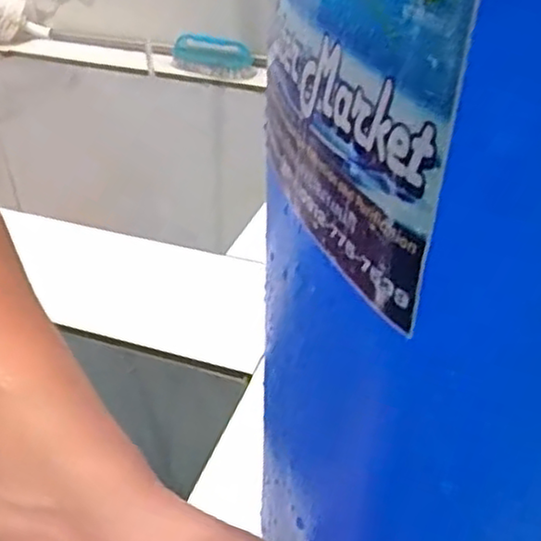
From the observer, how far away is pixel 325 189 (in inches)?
6.13

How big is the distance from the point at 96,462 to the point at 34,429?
0.078 feet

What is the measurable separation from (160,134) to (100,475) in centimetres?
81.8

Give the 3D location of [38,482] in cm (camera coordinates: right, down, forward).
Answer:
(-7.5, 6.9, 21.8)

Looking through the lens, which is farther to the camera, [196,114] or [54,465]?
[196,114]

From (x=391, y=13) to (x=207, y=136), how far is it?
86.5 cm

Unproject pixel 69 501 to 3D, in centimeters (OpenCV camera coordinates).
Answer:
(-6.5, 7.5, 21.7)

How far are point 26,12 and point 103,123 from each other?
0.755ft

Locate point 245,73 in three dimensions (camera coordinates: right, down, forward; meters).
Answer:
(-0.035, -0.277, 0.965)

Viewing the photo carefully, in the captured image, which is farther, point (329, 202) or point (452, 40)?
point (329, 202)

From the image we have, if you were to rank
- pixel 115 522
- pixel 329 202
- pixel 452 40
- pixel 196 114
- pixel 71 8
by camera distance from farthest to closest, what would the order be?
pixel 71 8, pixel 196 114, pixel 115 522, pixel 329 202, pixel 452 40

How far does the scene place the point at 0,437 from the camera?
222 millimetres

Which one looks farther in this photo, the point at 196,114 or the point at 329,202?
the point at 196,114

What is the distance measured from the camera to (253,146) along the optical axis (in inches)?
36.97

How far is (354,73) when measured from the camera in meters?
0.133

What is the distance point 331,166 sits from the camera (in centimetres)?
15.0

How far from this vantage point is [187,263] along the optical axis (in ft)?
1.959

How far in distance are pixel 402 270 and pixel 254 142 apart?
2.698ft

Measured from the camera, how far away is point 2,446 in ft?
0.724

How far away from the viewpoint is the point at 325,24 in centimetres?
14.1

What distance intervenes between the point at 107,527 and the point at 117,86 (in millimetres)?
864

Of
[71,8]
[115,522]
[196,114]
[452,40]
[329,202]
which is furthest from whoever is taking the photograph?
[71,8]

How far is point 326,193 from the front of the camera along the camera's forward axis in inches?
6.13
